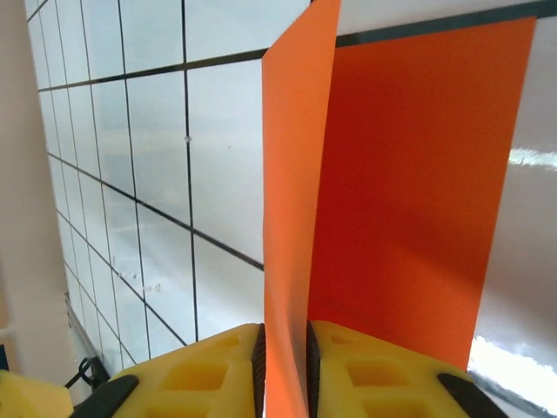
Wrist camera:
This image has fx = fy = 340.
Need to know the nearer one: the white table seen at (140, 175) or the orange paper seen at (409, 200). the orange paper
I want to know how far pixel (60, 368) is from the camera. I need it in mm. roughly 723 mm
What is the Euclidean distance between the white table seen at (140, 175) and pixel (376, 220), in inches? roughly 8.6 in
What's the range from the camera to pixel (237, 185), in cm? roughly 17.9 cm
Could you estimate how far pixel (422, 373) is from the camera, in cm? roughly 6.2 cm
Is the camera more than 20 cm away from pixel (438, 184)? no
